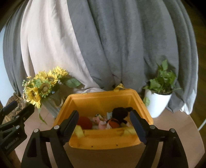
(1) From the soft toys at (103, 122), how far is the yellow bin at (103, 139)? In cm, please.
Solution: Roughly 9.3cm.
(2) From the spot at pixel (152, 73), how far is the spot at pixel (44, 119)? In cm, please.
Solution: Roughly 72.1cm.
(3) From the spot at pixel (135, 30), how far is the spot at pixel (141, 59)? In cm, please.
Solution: Roughly 13.8cm.
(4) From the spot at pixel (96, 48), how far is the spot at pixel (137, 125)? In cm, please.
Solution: Roughly 34.3cm.
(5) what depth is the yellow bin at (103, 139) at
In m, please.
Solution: It's about 0.205m away.
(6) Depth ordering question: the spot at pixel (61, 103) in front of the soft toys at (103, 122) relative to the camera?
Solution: no
